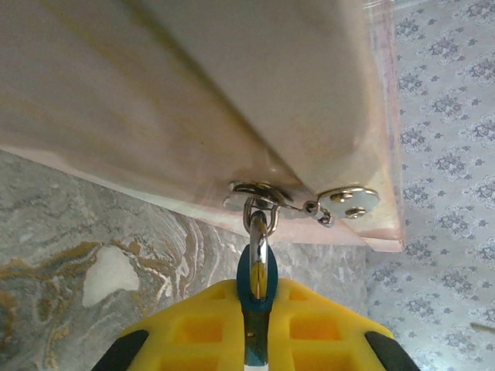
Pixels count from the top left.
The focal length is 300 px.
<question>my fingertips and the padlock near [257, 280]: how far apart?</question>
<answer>1.9 centimeters</answer>
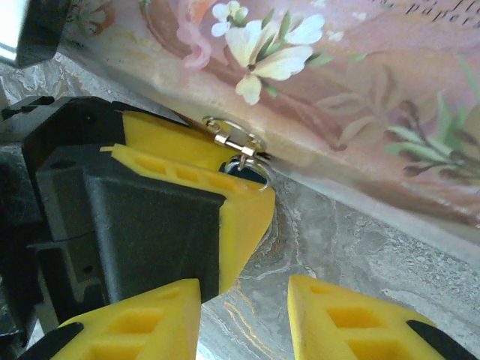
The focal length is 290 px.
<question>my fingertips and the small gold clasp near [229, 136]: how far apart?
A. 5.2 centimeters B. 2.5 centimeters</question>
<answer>A</answer>
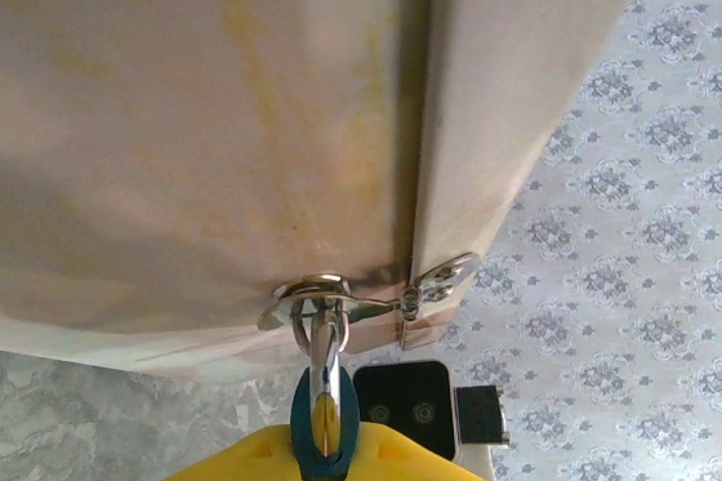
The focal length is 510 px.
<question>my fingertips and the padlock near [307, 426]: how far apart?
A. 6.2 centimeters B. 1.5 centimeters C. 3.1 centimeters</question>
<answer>B</answer>
